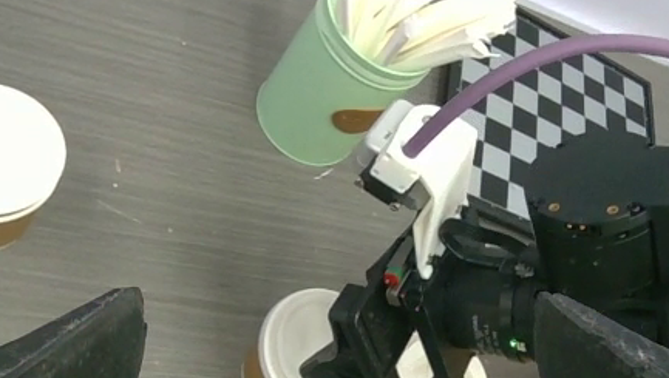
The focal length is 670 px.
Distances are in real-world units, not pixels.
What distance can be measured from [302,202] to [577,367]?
0.49 metres

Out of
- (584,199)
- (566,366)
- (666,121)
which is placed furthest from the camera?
(666,121)

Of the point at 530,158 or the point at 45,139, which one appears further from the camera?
the point at 530,158

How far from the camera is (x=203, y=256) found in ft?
1.79

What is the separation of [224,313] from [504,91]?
0.42m

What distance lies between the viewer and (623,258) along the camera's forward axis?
254 millimetres

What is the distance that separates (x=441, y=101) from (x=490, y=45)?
0.11 meters

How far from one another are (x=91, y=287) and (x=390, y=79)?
0.902ft

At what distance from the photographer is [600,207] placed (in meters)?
0.25

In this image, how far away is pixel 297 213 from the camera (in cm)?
60.4

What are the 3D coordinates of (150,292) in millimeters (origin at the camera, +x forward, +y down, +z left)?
(516, 81, 142)

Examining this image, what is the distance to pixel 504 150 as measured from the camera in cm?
72.7

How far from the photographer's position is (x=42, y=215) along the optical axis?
50.5 cm

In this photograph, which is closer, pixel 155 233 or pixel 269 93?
pixel 155 233

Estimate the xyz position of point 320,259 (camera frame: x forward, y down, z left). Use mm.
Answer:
(594, 64, 12)

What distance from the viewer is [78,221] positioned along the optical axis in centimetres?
51.5

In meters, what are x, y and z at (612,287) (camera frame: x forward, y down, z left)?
(0.266, 0.040, -0.113)

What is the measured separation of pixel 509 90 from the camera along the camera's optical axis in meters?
0.77

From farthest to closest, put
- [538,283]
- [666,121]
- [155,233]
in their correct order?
[666,121] → [155,233] → [538,283]

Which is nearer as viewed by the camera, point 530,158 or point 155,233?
point 155,233

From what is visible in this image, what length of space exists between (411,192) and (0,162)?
255 mm

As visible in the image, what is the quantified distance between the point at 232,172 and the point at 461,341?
0.31m

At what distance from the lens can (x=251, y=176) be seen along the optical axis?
0.60m
